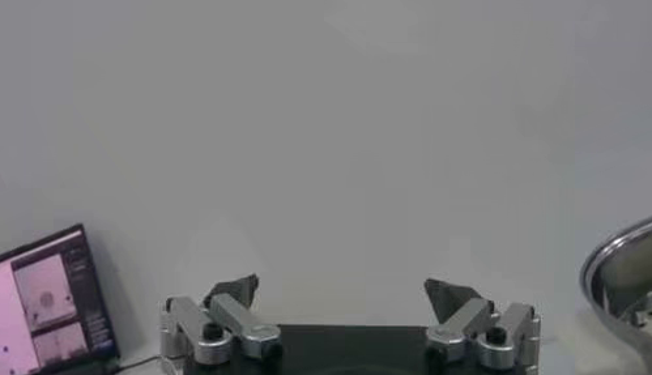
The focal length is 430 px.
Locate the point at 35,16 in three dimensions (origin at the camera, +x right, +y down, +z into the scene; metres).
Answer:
(-0.553, -0.326, 0.810)

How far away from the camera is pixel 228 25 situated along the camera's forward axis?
2.405ft

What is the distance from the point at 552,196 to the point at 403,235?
0.23 m

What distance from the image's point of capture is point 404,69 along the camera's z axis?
68.1cm

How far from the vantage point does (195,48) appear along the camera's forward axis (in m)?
0.75

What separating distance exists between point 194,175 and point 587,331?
2.073ft

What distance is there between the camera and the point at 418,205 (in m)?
0.70

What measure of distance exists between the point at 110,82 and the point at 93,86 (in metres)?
0.04

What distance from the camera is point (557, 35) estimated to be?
2.063ft

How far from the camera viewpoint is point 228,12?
73.1 cm

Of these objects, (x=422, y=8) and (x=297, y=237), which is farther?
(x=297, y=237)

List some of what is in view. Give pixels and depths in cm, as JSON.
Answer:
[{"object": "lit laptop", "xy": [20, 310], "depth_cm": 83.0}]

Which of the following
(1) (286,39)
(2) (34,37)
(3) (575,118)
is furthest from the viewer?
(2) (34,37)

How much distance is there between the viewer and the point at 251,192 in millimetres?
755

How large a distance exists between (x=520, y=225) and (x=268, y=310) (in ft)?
1.46

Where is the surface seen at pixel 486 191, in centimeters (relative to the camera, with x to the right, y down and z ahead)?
(25.2, 0.6, 67.6)

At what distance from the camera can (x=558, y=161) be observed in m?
0.65

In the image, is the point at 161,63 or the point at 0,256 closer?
the point at 161,63
